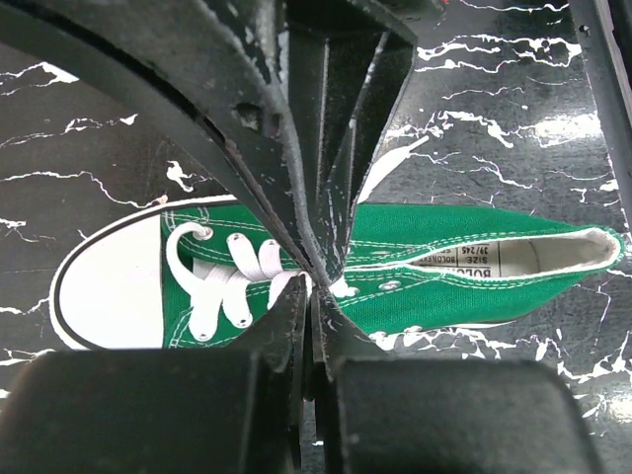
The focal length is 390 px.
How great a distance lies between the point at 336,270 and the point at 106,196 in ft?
0.56

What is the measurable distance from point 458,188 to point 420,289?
0.10 m

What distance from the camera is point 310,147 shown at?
0.312 ft

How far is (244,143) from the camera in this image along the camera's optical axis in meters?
0.08

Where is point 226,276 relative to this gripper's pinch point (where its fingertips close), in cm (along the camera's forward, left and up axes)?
(2.6, 3.9, 0.3)

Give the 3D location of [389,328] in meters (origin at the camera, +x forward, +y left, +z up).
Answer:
(0.181, -0.034, -0.041)

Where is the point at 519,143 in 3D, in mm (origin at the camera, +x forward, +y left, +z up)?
(257, -136, 65)

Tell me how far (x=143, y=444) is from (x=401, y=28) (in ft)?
0.32

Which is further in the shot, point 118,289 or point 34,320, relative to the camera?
point 34,320

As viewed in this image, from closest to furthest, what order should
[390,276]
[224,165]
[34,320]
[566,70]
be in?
[224,165] < [390,276] < [34,320] < [566,70]

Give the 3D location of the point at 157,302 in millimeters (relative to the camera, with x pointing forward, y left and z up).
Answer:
(175, 73, -28)

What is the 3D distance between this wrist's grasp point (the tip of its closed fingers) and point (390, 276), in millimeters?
35

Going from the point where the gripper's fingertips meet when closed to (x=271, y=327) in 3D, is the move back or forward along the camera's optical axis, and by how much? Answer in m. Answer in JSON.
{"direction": "back", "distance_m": 0.054}

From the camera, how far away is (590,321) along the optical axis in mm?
234

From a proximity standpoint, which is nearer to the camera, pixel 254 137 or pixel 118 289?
pixel 254 137

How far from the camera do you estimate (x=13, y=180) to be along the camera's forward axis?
0.23 m

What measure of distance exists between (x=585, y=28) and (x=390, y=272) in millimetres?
269

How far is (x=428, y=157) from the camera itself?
0.818ft

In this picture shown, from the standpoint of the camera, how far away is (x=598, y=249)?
0.543ft

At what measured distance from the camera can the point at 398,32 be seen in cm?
9.3

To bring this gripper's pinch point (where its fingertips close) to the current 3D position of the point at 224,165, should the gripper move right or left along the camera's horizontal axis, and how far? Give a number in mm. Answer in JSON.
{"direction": "left", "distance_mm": 20}

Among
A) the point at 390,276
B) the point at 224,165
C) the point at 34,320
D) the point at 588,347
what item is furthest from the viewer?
the point at 588,347

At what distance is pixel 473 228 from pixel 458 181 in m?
0.07

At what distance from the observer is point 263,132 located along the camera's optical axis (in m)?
0.07

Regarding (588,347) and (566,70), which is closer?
(588,347)

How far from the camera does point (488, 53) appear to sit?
270 mm

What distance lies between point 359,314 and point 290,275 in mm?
64
